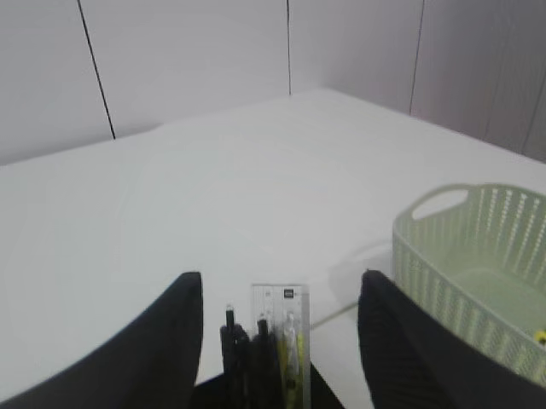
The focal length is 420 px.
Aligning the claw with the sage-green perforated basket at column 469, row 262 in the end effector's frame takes 19.0 cm right and 14.4 cm down.
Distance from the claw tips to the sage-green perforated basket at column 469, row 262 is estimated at 35.7 cm.
